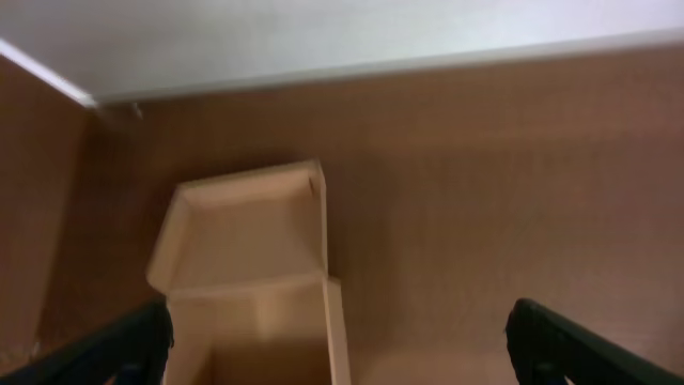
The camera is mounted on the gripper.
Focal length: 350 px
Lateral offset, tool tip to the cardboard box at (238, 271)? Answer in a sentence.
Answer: I'd say 13 centimetres left.
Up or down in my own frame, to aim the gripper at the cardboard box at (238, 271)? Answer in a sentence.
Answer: Move the gripper down.
